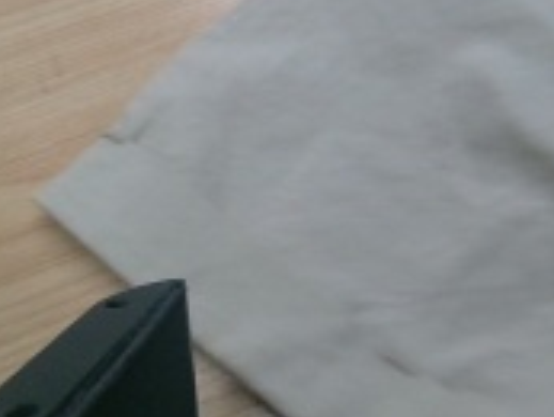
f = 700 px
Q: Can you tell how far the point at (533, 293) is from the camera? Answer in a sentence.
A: The estimated depth of the point at (533, 293) from the camera is 112 millimetres.
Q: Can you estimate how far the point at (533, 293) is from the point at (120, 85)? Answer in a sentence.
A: In the real scene, the point at (120, 85) and the point at (533, 293) are separated by 96 millimetres, point to point.
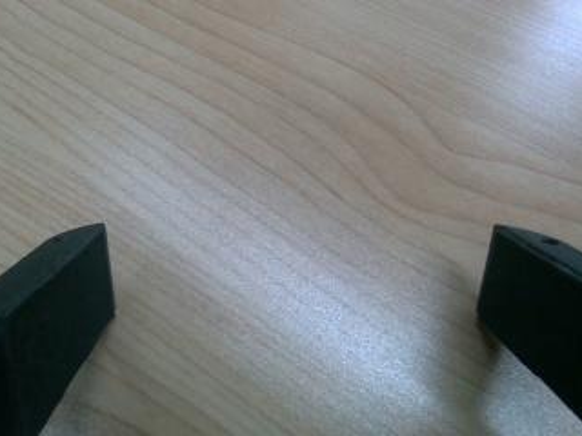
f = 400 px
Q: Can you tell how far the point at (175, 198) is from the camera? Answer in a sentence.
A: The estimated depth of the point at (175, 198) from the camera is 111 millimetres.
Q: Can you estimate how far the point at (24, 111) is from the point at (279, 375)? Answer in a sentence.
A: In the real scene, the point at (279, 375) and the point at (24, 111) are separated by 114 millimetres, point to point.
